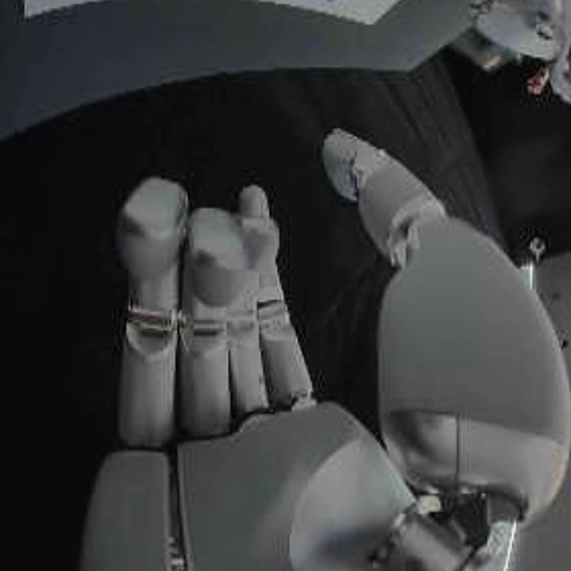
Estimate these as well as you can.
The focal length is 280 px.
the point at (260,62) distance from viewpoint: 28.9 centimeters
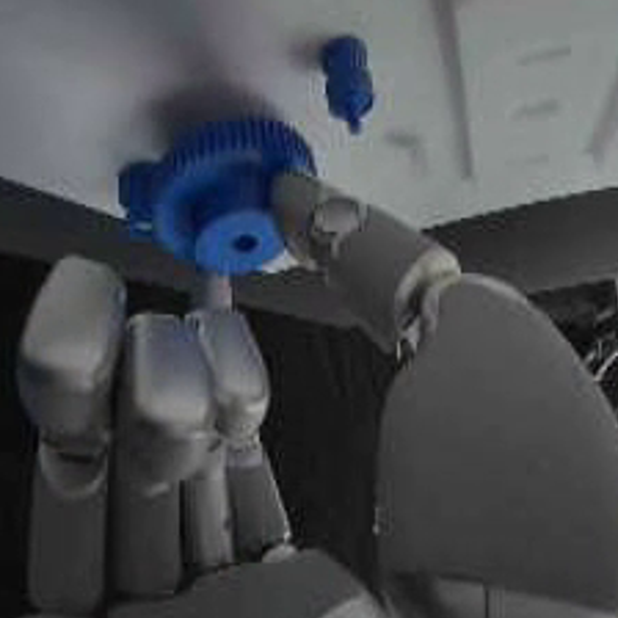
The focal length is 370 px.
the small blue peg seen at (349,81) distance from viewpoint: 9.5 centimeters
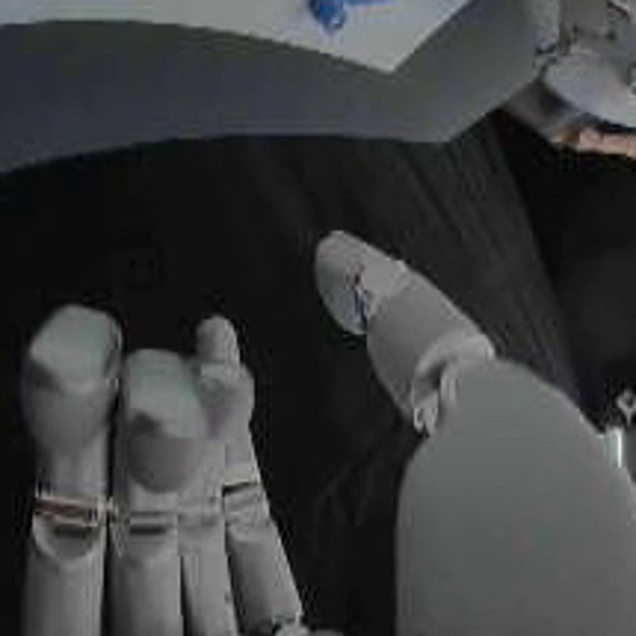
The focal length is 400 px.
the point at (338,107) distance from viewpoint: 41.6 centimeters
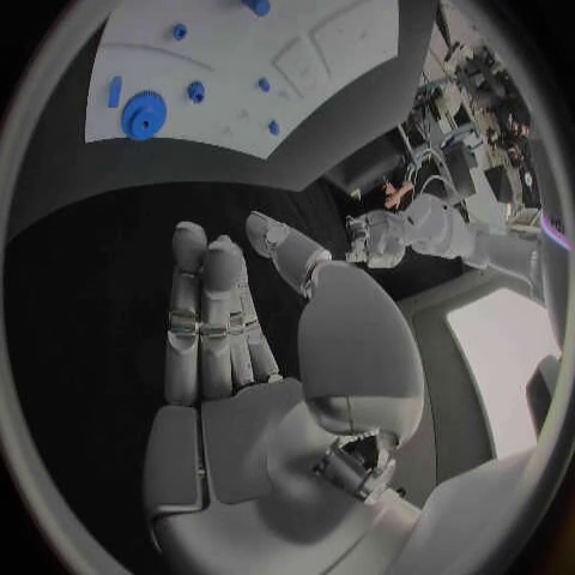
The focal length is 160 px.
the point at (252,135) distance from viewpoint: 27.4 centimeters
